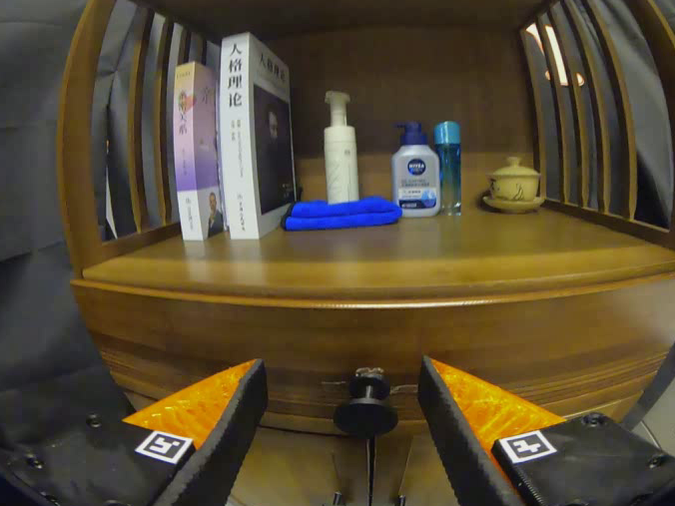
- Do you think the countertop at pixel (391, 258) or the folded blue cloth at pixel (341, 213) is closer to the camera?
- the countertop
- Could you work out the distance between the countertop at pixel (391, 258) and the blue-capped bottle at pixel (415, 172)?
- 19.2 cm
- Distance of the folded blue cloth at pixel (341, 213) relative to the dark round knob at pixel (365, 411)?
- 26.6 cm
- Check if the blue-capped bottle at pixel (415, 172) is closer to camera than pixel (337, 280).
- no
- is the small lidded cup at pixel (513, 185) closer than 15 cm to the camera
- no
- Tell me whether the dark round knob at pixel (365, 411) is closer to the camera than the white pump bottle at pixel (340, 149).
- yes
